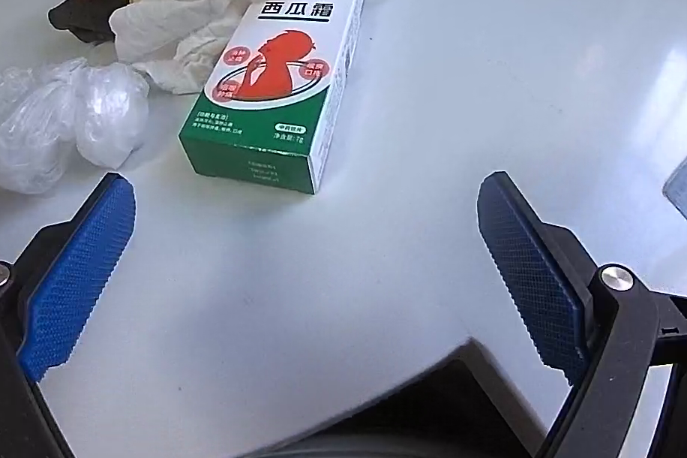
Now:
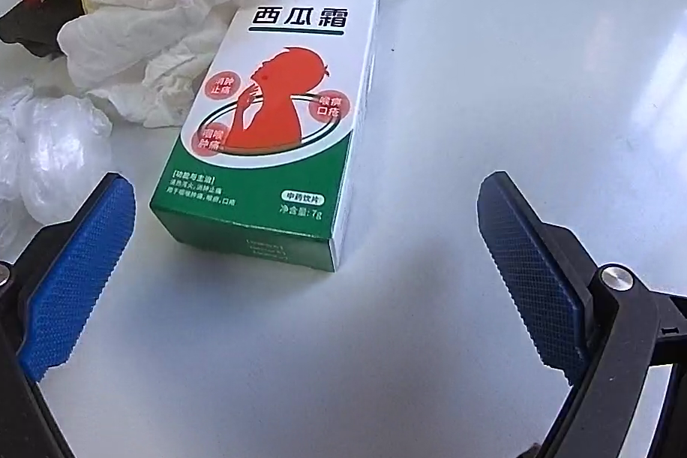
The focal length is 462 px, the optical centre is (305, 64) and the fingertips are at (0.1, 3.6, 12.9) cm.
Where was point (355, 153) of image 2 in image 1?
[332, 104]
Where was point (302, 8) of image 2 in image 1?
[299, 3]
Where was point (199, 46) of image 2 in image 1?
[219, 30]
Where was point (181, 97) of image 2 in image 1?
[204, 70]
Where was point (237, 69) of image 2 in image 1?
[248, 44]
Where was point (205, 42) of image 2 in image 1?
[224, 27]
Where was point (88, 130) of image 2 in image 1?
[133, 88]
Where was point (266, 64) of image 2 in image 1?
[270, 41]
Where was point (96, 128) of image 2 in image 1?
[138, 87]
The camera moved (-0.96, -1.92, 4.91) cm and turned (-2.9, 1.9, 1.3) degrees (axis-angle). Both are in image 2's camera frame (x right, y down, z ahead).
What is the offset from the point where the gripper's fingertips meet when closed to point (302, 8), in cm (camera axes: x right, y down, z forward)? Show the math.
In image 1: (299, 3)
Lens distortion: small
Without the rotation = (299, 3) rotated by (2.9, -1.9, -1.3) degrees = (282, -21)
Parallax in y = -21 − 8 = -29 px
Pixels from centre = -21 − 64 = -85 px
Depth = (focal length × move down − pixels from centre × move ahead) / parallax = (462 × (-1.92) − (-85) × 4.91) / (-29) = (-887.04 − (-417.35)) / (-29) = -469.69 / (-29) = 16.2 cm
Right of the camera = (x − centre x) × depth / focal length = (302 − 305) × 16.2 / 462 = -0.1 cm
Down from the camera = (y − centre y) × depth / focal length = (8 − 64) × 16.2 / 462 = -2.0 cm
Offset = (right, down, depth) − fingertips = (-0.1, -2.0, 16.2) − (0.1, 3.6, 12.9) = (-0.2, -5.6, 3.3) cm
Between the fingers? no
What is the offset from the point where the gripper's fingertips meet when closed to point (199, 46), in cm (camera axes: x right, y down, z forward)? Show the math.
In image 1: (219, 30)
Lens distortion: small
Without the rotation = (219, 30) rotated by (2.9, -1.9, -1.3) degrees = (202, 8)
Parallax in y = 8 − 46 = -38 px
Pixels from centre = 8 − 64 = -56 px
Depth = (focal length × move down − pixels from centre × move ahead) / parallax = (462 × (-1.92) − (-56) × 4.91) / (-38) = (-887.04 − (-274.96)) / (-38) = -612.08 / (-38) = 16.1 cm
Right of the camera = (x − centre x) × depth / focal length = (199 − 305) × 16.1 / 462 = -3.7 cm
Down from the camera = (y − centre y) × depth / focal length = (46 − 64) × 16.1 / 462 = -0.6 cm
Offset = (right, down, depth) − fingertips = (-3.7, -0.6, 16.1) − (0.1, 3.6, 12.9) = (-3.8, -4.2, 3.2) cm
Between the fingers? no
